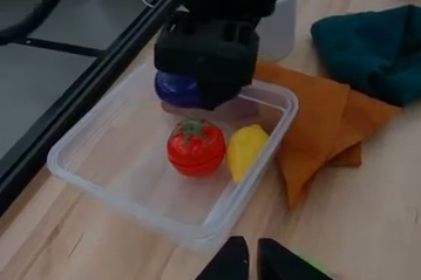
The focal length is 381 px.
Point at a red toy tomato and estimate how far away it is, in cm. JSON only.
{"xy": [197, 148], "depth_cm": 33.4}
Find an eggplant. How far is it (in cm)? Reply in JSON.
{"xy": [177, 89], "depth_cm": 33.0}
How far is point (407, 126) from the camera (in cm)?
38.7
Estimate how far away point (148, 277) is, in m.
0.316
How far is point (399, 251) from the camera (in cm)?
30.6
